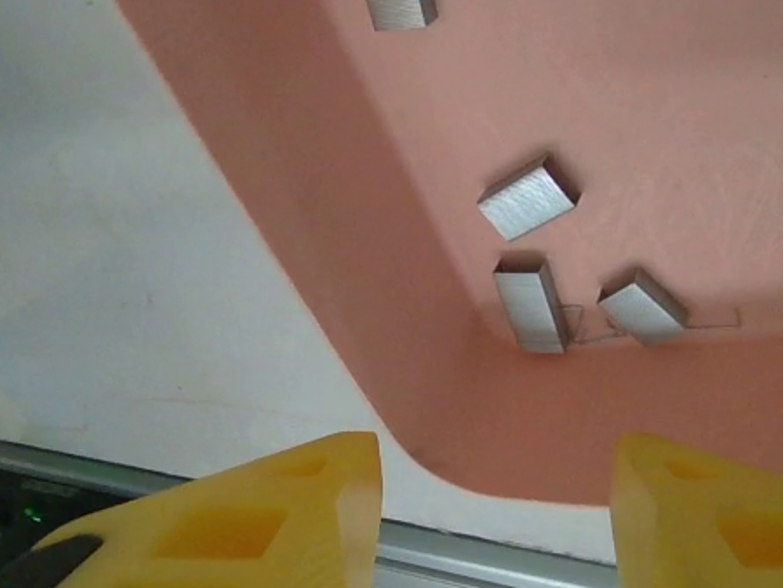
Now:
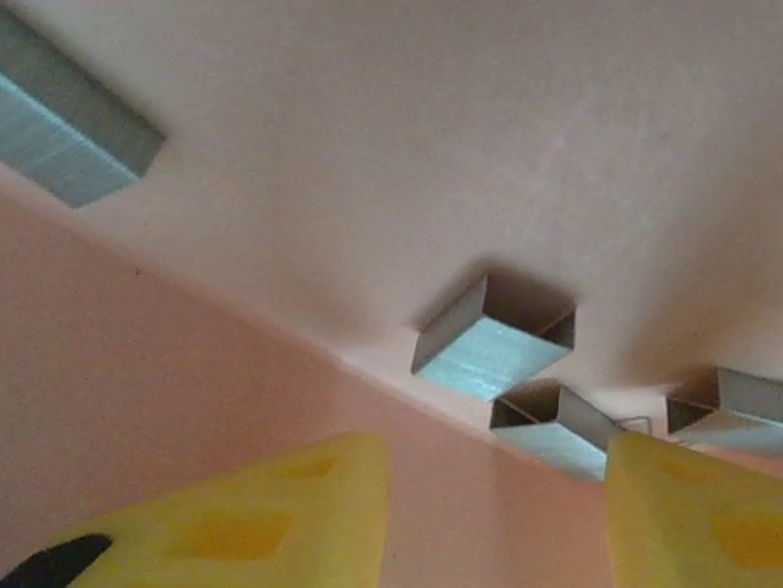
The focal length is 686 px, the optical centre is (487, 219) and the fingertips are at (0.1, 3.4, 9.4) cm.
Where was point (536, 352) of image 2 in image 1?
[554, 203]
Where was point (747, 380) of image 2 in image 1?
[651, 284]
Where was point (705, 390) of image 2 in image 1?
[625, 288]
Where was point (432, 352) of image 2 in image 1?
[495, 190]
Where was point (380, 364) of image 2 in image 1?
[454, 197]
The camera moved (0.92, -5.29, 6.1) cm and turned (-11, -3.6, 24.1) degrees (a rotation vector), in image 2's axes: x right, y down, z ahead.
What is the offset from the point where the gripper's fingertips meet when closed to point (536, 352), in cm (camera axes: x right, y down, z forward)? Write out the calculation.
Same point in image 1: (554, 203)
Lens distortion: small
Without the rotation = (554, 203) rotated by (11, 3.6, -24.1) degrees = (558, 36)
Parallax in y = 36 - 352 = -316 px
Pixels from centre = 36 - 219 = -183 px
Depth = (focal length * move down - pixels from centre * move ahead) / parallax = (686 * (-5.29) - (-183) * 6.1) / (-316) = (-3628.94 - (-1116.3)) / (-316) = -2512.64 / (-316) = 8.0 cm
Right of the camera = (x - centre x) * depth / focal length = (536 - 487) * 8.0 / 686 = 0.6 cm
Down from the camera = (y - centre y) * depth / focal length = (352 - 219) * 8.0 / 686 = 1.6 cm
From the fingertips = (right, down, depth) - fingertips = (0.6, 1.6, 8.0) - (0.1, 3.4, 9.4) = (0.5, -1.8, -1.4) cm
If I closed now, would that point be between the fingertips? no
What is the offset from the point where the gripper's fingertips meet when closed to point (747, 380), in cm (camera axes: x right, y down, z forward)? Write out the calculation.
Same point in image 1: (651, 284)
Lens distortion: small
Without the rotation = (651, 284) rotated by (11, 3.6, -24.1) degrees = (683, 72)
Parallax in y = 72 - 380 = -308 px
Pixels from centre = 72 - 219 = -147 px
Depth = (focal length * move down - pixels from centre * move ahead) / parallax = (686 * (-5.29) - (-147) * 6.1) / (-308) = (-3628.94 - (-896.7)) / (-308) = -2732.24 / (-308) = 8.9 cm
Right of the camera = (x - centre x) * depth / focal length = (747 - 487) * 8.9 / 686 = 3.4 cm
Down from the camera = (y - centre y) * depth / focal length = (380 - 219) * 8.9 / 686 = 2.1 cm
From the fingertips = (right, down, depth) - fingertips = (3.4, 2.1, 8.9) - (0.1, 3.4, 9.4) = (3.3, -1.3, -0.5) cm
If I closed now, would that point be between the fingertips? maybe
